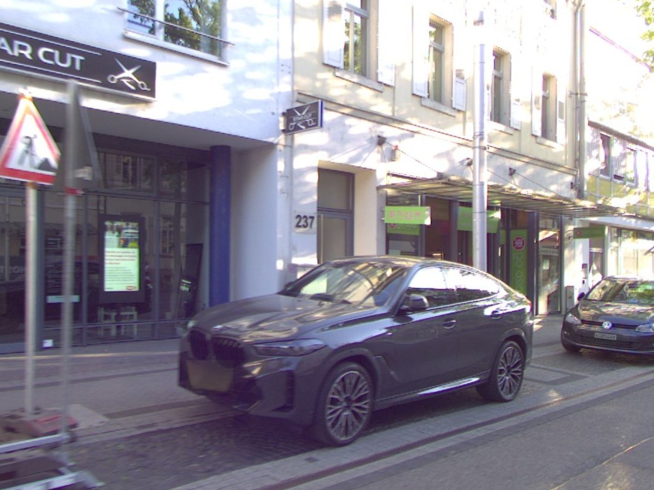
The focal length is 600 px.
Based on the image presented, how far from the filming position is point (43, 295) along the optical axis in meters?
9.20

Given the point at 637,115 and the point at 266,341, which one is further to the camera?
the point at 637,115

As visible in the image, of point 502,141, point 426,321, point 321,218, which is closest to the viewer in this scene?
point 426,321

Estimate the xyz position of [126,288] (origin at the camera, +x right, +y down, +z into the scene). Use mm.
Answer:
(-3561, 739, 10199)

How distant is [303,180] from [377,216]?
92.2 inches

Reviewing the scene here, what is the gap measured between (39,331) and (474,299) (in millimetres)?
6662

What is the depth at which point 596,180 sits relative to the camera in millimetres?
21633

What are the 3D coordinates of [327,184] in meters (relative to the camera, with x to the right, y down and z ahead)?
(-0.03, -1.33, 13.59)

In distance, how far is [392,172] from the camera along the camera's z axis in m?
13.1

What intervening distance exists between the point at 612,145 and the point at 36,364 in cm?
2135

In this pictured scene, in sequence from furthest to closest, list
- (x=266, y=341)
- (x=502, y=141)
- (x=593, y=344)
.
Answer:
(x=502, y=141)
(x=593, y=344)
(x=266, y=341)

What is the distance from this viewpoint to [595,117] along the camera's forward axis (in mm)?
21400

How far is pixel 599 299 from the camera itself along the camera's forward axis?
38.2 feet

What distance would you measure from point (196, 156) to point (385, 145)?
424 cm

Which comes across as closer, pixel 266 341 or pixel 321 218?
pixel 266 341

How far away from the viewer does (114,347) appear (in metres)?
9.41

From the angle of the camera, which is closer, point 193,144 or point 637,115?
point 193,144

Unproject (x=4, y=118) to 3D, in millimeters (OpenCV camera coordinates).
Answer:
(-5020, -1904, 8861)

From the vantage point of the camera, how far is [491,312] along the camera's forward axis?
23.5ft

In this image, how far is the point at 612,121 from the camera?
2231 cm

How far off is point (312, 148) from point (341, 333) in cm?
686

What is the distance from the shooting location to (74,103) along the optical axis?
13.7 ft

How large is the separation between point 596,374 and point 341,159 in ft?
19.4
